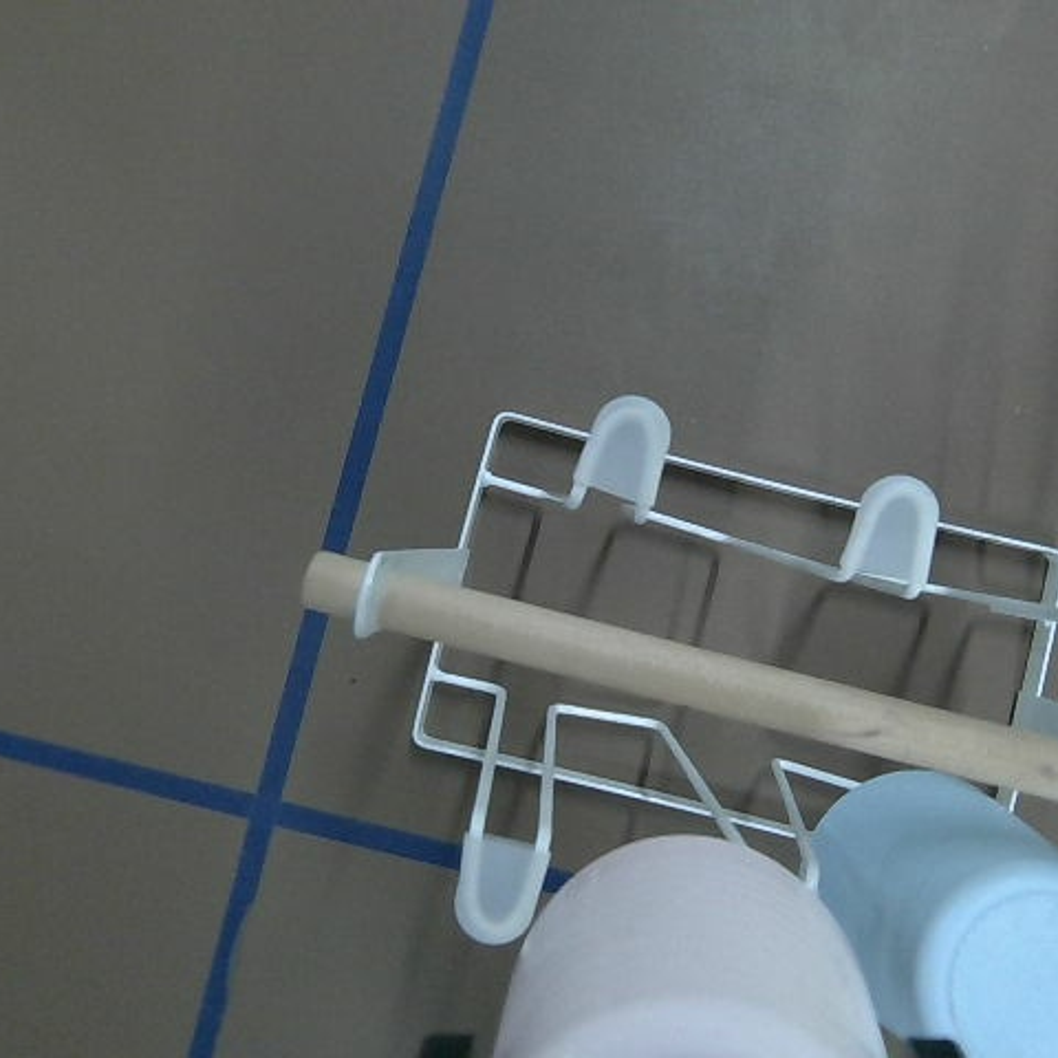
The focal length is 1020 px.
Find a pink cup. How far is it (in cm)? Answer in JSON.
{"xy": [688, 973], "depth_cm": 14.4}
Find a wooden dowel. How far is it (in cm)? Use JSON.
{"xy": [776, 697], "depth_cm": 22.7}
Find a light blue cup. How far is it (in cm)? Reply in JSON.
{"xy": [986, 929], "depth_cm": 23.9}
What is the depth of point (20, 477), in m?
0.402
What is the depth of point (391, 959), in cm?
39.6
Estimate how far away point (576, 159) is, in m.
0.407
